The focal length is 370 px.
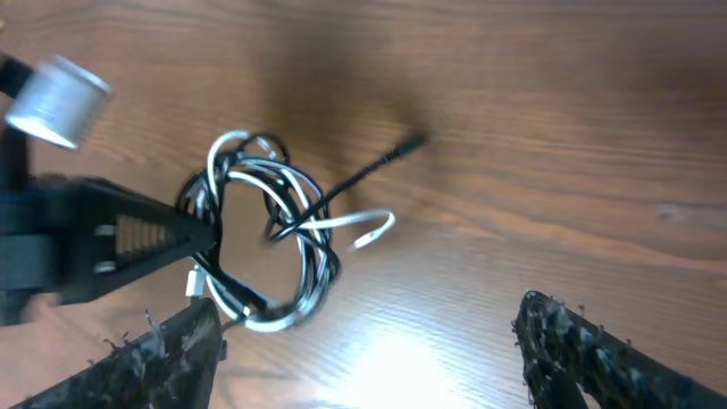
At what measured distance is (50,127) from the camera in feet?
0.612

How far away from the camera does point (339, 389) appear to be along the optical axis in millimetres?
355

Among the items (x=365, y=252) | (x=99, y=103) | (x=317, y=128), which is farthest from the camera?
(x=317, y=128)

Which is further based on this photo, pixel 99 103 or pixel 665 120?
pixel 665 120

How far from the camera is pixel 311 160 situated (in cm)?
39.3

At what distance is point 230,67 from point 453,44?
273 mm

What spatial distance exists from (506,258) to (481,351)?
8.1 cm

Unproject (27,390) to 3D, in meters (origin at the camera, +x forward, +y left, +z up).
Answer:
(0.557, 0.505, -0.285)

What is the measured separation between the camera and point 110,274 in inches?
7.91

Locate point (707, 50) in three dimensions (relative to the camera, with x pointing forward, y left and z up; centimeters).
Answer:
(26.6, -25.2, 11.1)

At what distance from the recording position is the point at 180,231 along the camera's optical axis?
235mm

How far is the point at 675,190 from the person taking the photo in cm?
26.5

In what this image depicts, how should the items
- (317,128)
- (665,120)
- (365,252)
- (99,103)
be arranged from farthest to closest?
(317,128)
(365,252)
(665,120)
(99,103)

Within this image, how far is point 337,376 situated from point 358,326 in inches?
2.11

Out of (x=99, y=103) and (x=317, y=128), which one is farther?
(x=317, y=128)

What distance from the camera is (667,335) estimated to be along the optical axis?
0.259 m

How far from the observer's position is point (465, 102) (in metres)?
0.334

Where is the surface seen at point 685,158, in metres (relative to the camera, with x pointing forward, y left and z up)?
(0.265, -0.236, 0.032)

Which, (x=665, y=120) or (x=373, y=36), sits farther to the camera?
(x=373, y=36)

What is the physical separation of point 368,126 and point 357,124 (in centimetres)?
1.3

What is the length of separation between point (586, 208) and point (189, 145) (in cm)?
44.4

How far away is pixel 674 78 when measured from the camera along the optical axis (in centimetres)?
27.2

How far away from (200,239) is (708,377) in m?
0.354
